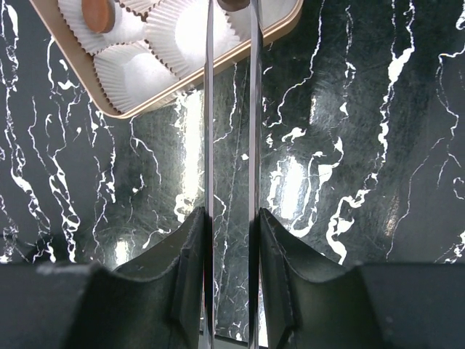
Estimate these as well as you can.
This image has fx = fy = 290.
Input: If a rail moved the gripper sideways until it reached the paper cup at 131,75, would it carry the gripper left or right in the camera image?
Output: Left
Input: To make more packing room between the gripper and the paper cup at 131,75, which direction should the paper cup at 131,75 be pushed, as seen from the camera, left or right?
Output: Left
